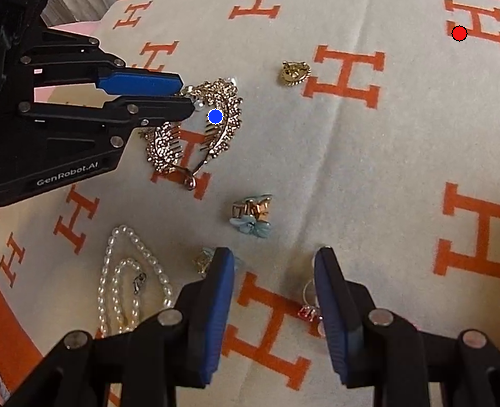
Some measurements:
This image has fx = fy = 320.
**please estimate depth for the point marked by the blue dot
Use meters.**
0.201

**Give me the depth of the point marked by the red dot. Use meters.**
0.153

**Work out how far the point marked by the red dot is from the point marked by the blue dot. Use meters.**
0.175

